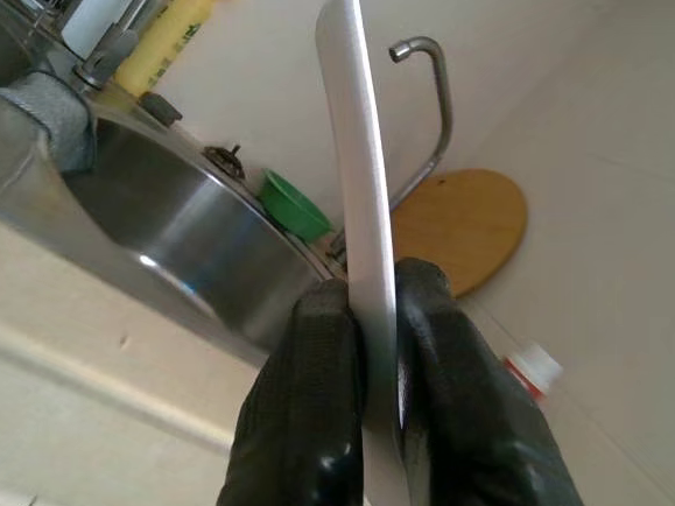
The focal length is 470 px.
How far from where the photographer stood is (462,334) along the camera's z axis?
0.225 ft

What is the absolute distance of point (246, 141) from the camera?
0.741 m

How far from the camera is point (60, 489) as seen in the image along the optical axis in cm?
22.3

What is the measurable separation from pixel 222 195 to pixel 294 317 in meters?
0.607

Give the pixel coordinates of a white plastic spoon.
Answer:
(360, 190)

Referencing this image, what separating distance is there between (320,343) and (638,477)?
44.8 centimetres

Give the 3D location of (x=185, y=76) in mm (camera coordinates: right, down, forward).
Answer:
(-218, -254, 673)

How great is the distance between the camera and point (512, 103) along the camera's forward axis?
0.862 meters

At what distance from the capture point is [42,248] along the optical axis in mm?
239

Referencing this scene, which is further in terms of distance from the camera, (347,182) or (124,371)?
(124,371)

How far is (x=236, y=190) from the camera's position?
0.673 m

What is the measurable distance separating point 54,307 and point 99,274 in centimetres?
4.9

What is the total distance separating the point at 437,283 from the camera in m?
0.081

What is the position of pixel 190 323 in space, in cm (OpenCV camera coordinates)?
(-9.1, 4.4, 29.1)

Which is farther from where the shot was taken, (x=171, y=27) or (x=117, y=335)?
(x=171, y=27)

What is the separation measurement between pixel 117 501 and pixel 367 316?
23.1cm

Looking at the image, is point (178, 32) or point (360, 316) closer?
point (360, 316)

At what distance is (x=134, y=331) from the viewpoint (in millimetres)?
243
